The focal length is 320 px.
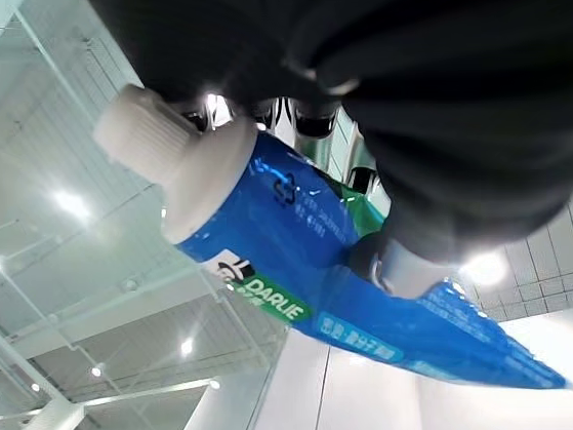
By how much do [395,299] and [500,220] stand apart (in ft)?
0.210

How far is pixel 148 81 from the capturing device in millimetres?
83

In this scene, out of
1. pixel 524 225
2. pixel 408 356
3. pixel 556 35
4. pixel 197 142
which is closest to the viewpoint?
pixel 556 35

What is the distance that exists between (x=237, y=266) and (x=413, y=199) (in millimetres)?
56

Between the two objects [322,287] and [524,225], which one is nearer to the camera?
[524,225]

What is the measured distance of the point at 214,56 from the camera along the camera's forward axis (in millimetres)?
69

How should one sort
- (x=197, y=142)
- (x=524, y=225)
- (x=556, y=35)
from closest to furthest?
(x=556, y=35), (x=524, y=225), (x=197, y=142)

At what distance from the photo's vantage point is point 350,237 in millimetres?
108

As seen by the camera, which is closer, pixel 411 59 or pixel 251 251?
pixel 411 59

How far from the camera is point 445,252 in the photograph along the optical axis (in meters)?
0.075

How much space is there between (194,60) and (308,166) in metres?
0.045

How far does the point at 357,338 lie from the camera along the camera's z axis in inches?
4.60

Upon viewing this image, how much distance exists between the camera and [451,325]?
129mm

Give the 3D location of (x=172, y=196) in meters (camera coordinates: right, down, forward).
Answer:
(-0.033, -0.005, 0.095)

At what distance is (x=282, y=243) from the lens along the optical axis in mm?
99

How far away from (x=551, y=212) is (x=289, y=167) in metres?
0.065

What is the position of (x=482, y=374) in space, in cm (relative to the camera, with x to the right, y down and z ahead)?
(8.3, 6.8, 13.0)

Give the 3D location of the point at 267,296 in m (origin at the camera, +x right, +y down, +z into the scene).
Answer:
(-0.007, 0.028, 0.106)

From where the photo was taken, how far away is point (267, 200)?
9.5cm

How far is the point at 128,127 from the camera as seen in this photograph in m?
0.086

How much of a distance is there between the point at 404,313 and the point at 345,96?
0.089 meters

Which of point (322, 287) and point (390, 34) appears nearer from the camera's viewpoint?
point (390, 34)

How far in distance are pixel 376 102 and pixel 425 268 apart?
0.153 ft
